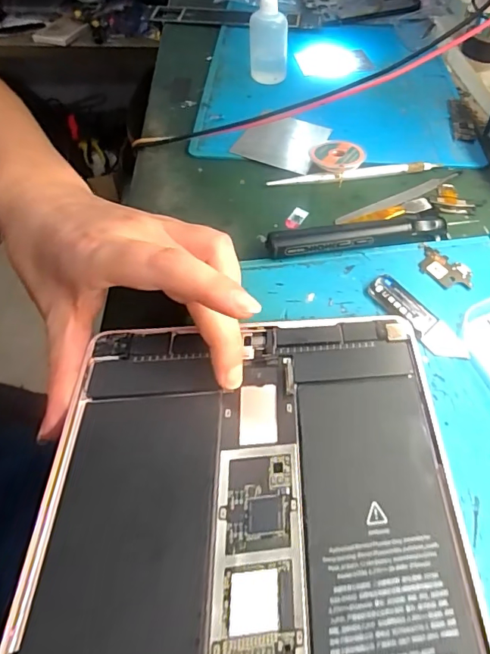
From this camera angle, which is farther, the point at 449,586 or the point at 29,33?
the point at 29,33

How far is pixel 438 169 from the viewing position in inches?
13.01

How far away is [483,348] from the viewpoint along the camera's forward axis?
0.836 feet

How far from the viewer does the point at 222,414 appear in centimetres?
24.9

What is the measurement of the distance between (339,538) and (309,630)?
0.098 ft

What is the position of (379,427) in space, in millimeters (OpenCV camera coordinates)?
(68, 45, 238)

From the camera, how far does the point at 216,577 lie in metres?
0.220

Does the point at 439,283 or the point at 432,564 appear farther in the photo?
the point at 439,283

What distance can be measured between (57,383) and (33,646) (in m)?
0.092

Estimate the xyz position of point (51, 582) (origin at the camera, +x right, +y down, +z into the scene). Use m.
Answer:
(-0.067, 0.087, 0.227)

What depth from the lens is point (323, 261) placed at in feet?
0.964

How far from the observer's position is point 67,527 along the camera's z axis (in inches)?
9.30

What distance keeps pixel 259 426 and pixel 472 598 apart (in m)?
0.110

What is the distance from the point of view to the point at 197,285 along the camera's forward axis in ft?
0.686

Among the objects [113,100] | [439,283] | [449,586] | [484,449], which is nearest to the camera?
[449,586]

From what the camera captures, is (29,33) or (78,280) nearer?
(78,280)

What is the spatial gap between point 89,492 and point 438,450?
15.8 centimetres

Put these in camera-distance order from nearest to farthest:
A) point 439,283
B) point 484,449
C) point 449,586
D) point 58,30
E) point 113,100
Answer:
point 449,586, point 484,449, point 439,283, point 58,30, point 113,100

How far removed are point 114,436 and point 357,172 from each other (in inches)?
9.07

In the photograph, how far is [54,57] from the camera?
1256 mm

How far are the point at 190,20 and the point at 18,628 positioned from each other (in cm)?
50.7

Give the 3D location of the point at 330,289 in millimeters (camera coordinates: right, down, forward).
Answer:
(54, -26, 283)

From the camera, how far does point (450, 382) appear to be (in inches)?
9.84
